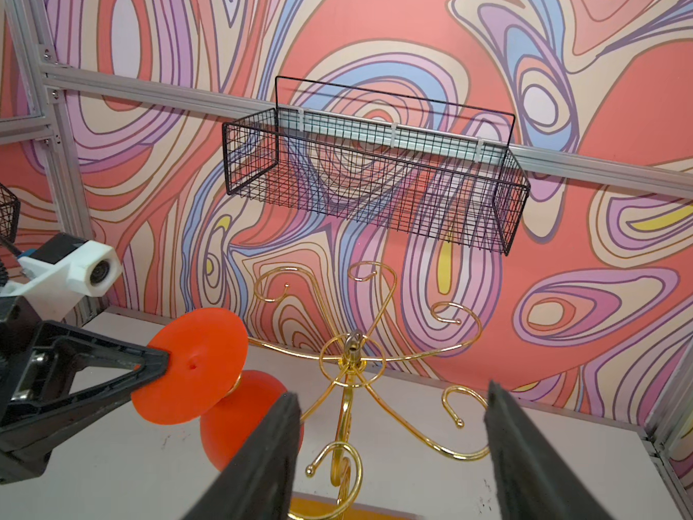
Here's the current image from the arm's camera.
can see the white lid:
No
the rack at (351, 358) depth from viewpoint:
30 cm
